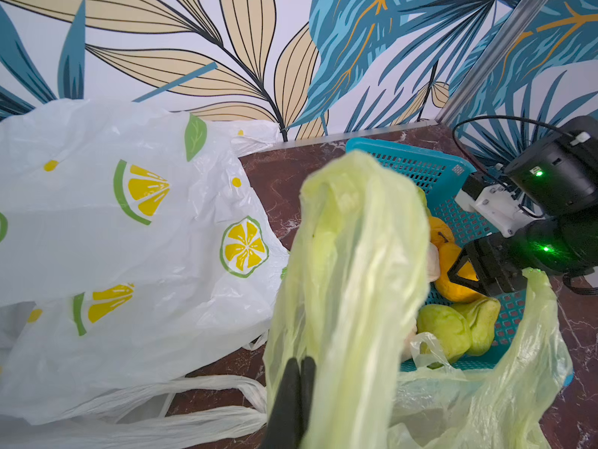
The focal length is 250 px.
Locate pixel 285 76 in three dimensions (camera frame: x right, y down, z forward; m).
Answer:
(-0.025, -0.250, 0.455)

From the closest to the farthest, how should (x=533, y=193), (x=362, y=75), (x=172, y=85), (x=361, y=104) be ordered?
(x=533, y=193), (x=172, y=85), (x=362, y=75), (x=361, y=104)

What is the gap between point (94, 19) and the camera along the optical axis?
0.954ft

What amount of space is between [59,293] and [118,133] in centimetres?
14.4

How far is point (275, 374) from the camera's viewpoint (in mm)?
101

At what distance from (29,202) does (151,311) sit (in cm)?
14.1

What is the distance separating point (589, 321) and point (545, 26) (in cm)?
59.4

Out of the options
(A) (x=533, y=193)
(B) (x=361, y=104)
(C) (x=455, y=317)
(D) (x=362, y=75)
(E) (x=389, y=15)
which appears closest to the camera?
(A) (x=533, y=193)

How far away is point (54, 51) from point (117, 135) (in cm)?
16.2

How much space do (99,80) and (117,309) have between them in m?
0.290

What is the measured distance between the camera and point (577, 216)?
238 millimetres

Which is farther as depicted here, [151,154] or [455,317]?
[455,317]

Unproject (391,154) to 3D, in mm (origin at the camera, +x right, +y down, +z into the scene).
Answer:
(168, -119, 461)

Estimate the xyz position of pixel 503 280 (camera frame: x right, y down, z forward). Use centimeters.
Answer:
(24.2, 6.2, 29.9)

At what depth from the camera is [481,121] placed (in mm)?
706

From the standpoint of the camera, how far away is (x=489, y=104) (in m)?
0.681

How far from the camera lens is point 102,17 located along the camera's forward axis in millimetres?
293

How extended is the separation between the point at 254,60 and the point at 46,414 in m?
0.466

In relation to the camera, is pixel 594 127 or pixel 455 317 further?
pixel 455 317

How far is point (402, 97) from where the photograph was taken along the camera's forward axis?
2.109ft

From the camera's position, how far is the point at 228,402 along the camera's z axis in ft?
0.977

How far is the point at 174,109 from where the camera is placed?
410 millimetres

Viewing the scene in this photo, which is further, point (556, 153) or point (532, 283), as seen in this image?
point (532, 283)
